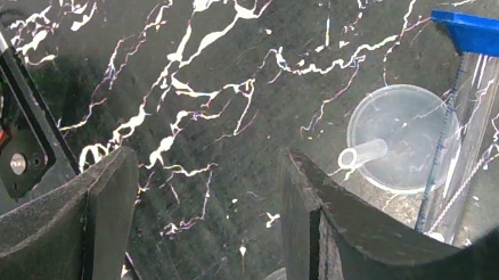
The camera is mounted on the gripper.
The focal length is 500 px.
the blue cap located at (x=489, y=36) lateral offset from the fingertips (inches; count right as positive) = +5
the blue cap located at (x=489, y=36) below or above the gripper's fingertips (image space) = above
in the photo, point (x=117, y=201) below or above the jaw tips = below
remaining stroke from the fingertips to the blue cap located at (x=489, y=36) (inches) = 3
